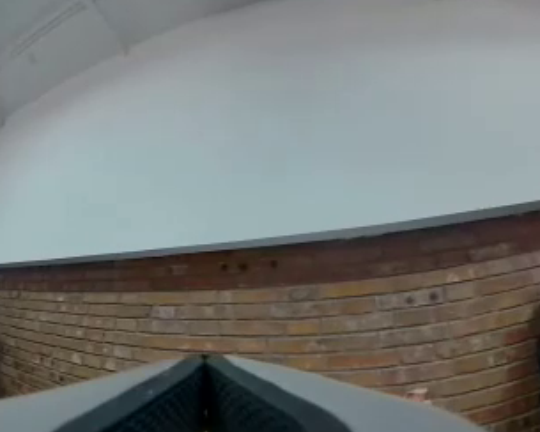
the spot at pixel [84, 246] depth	99 cm
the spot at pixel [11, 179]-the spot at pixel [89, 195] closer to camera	the spot at pixel [89, 195]
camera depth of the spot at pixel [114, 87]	149 cm
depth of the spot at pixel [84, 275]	109 cm
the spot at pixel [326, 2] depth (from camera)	141 cm
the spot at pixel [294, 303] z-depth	91 cm
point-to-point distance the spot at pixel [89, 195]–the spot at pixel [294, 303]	108 cm
